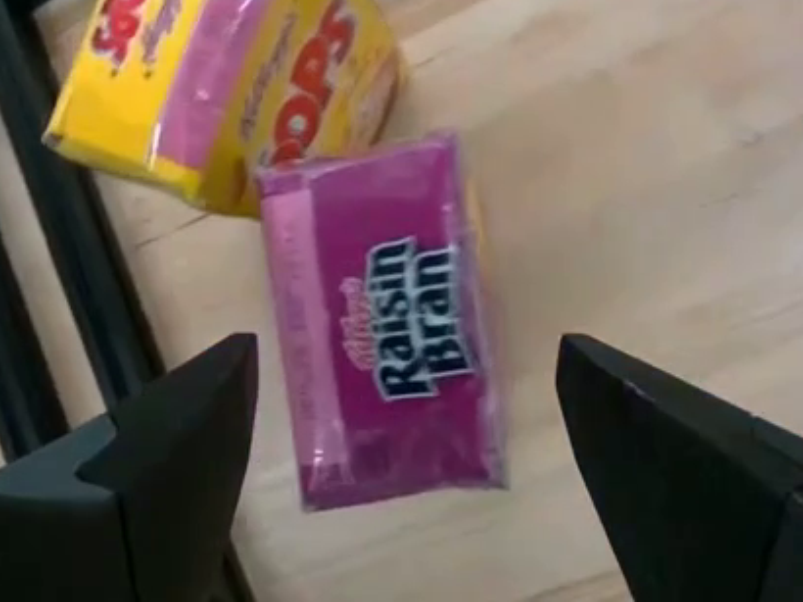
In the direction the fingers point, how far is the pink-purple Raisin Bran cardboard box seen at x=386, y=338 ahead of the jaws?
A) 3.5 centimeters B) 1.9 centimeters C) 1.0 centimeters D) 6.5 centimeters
A
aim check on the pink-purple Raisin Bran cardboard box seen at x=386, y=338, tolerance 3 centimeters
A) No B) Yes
B
